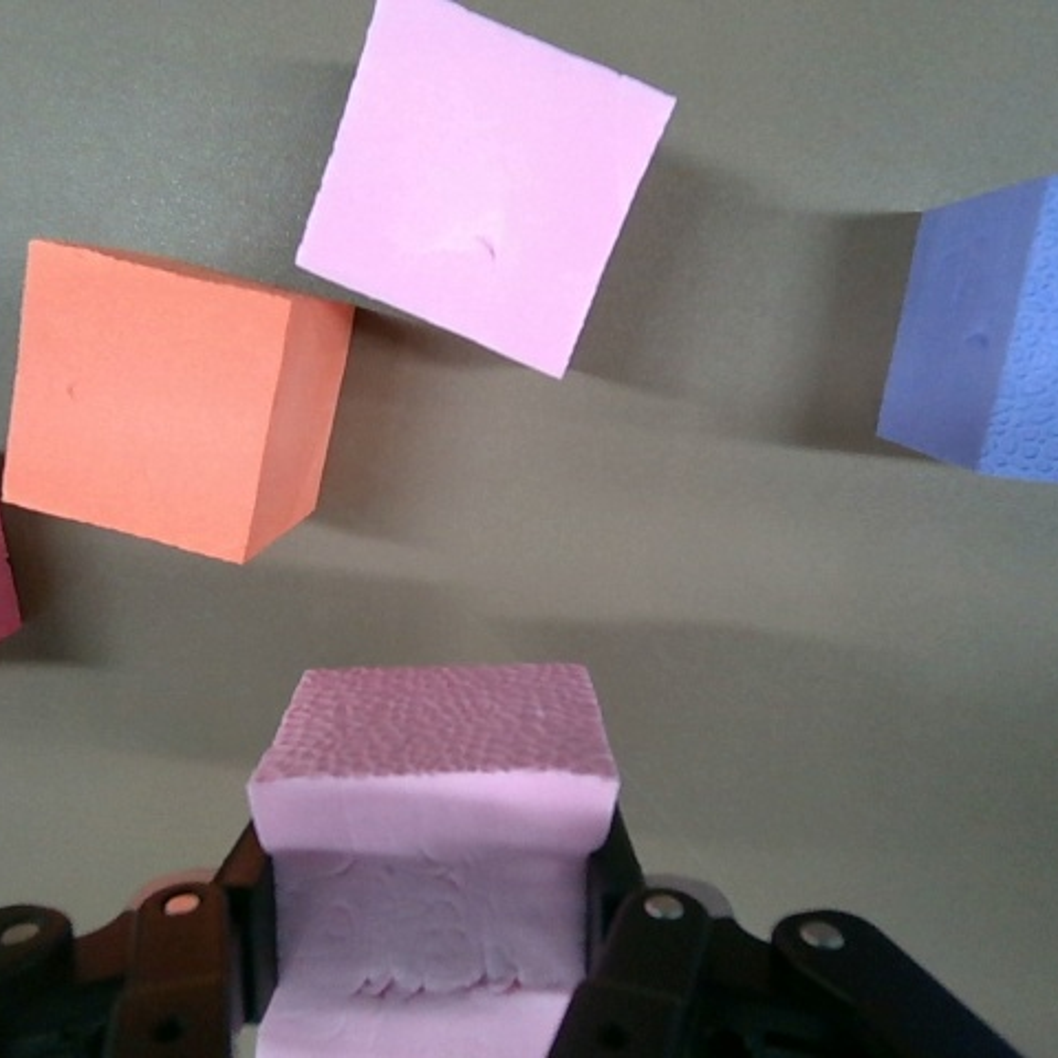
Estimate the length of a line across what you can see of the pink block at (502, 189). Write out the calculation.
Actual size ≈ 6.0 cm
Endpoints: (342, 123), (615, 236)
Size in pixels = sqrt((615 - 342)^2 + (236 - 123)^2) = 295 px
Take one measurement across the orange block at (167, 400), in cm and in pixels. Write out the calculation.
Actual size ≈ 6.2 cm
Endpoints: (140, 535), (195, 267)
Size in pixels = sqrt((195 - 140)^2 + (535 - 267)^2) = 274 px
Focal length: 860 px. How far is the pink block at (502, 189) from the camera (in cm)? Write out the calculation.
Distance = focal length * actual size / size in pixels = 860 * 6.0 / 295 = 17.5 cm
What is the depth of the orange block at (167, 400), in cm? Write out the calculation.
Distance = focal length * actual size / size in pixels = 860 * 6.2 / 274 = 19.5 cm
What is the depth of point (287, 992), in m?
0.13
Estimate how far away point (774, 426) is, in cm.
24.1
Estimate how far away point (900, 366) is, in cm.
22.8
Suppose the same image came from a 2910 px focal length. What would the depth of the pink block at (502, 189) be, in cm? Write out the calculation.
Distance = focal length * actual size / size in pixels = 2910 * 6.0 / 295 = 59.2 cm
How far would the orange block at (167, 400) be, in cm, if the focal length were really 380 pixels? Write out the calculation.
Distance = focal length * actual size / size in pixels = 380 * 6.2 / 274 = 8.6 cm
